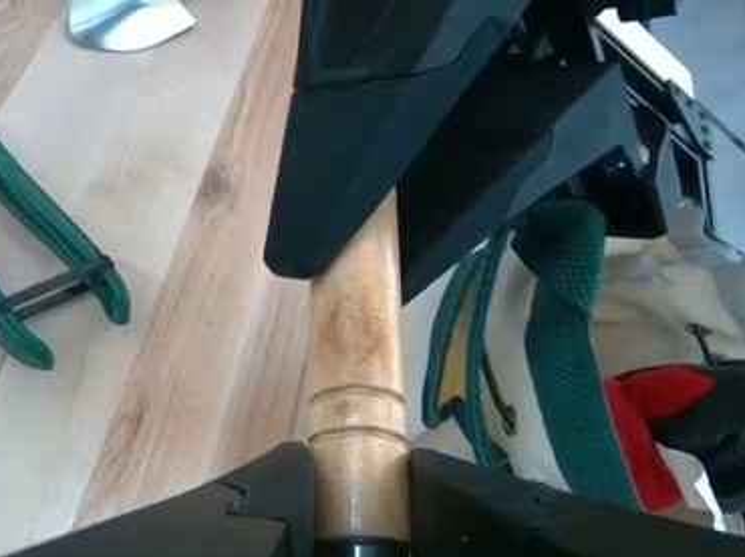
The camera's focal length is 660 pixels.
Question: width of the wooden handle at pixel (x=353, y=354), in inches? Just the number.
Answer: 0.6

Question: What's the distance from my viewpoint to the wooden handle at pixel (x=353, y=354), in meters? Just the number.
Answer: 0.105

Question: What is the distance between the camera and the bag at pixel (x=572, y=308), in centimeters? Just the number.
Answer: 19.7

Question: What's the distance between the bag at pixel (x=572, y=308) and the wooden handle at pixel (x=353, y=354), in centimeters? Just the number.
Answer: 11.9

